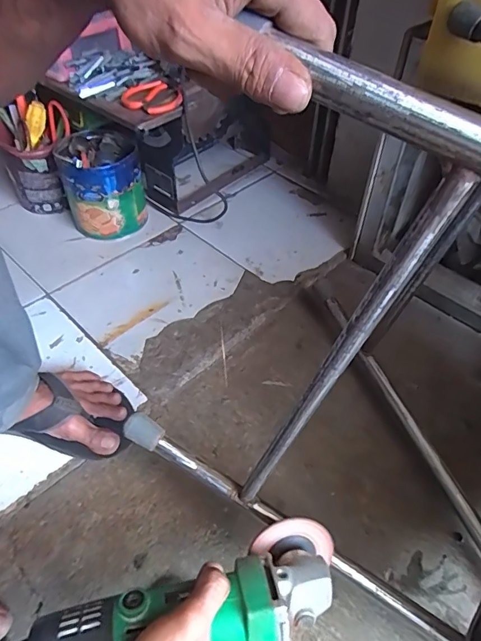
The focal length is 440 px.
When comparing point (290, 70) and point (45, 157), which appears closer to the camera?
point (290, 70)

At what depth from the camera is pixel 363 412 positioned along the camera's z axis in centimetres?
64.4

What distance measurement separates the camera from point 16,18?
0.259m

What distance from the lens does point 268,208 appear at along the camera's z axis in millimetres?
945

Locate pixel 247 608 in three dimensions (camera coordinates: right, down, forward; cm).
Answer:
(0.6, 22.8, 34.8)

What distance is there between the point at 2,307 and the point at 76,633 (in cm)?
28.3

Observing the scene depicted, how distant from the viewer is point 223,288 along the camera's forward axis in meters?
0.790

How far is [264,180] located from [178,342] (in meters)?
0.488

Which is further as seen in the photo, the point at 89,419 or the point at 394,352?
the point at 394,352

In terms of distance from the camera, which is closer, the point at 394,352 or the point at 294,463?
the point at 294,463

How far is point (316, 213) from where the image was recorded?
93.8cm

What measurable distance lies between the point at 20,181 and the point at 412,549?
89.8cm

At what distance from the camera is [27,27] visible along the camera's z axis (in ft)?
0.860

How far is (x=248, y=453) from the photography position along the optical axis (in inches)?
23.69

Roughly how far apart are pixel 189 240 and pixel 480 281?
543mm

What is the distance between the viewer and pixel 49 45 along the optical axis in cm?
26.7

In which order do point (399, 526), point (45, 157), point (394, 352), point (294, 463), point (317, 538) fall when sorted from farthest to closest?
point (45, 157) > point (394, 352) > point (294, 463) > point (399, 526) > point (317, 538)

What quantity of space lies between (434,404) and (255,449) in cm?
27.7

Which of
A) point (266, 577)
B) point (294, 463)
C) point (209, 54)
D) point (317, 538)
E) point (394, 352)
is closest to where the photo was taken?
point (209, 54)

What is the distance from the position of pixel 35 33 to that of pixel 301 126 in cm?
78.3

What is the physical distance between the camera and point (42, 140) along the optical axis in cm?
84.6

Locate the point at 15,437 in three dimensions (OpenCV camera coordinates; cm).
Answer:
(-30.7, 16.0, 60.1)

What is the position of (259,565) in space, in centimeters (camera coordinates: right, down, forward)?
(1.7, 21.5, 38.7)
